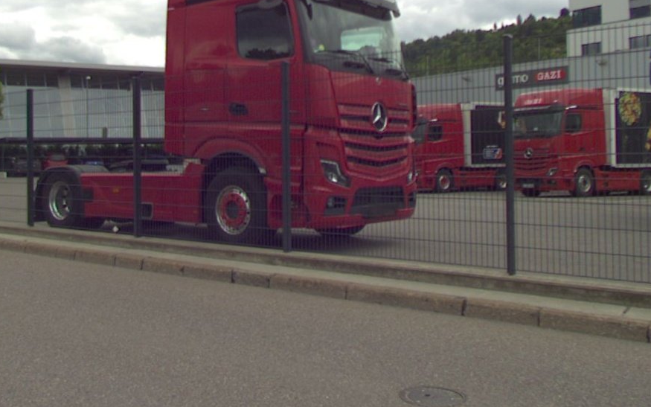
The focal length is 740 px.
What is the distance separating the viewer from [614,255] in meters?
8.98

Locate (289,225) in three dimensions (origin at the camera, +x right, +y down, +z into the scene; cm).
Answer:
(-42, 23, 829)

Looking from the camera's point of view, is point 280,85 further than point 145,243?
No

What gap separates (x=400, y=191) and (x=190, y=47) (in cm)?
333

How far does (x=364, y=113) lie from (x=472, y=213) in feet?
31.0

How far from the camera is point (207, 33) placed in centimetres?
928

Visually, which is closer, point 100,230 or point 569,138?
point 100,230

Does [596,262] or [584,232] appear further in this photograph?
[584,232]

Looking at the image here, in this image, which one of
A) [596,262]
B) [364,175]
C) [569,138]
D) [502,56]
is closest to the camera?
[502,56]

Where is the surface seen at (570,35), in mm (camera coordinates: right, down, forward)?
(25771, -17516, 81822)

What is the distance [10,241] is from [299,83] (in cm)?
502

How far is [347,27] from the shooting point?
10.8 m

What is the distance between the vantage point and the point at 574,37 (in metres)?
81.5

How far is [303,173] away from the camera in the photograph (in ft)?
28.2

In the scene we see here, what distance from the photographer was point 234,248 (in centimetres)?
860

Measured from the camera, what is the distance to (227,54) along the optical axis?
29.9 ft

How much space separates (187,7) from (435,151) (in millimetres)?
4152

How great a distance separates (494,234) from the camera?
11479 millimetres

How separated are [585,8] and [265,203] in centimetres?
7916

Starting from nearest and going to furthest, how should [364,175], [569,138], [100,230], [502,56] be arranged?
[502,56], [364,175], [100,230], [569,138]

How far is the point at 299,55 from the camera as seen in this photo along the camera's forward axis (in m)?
8.56

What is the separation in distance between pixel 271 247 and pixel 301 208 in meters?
0.58

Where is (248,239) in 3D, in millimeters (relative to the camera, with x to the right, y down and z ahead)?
(-938, 422, 8953)
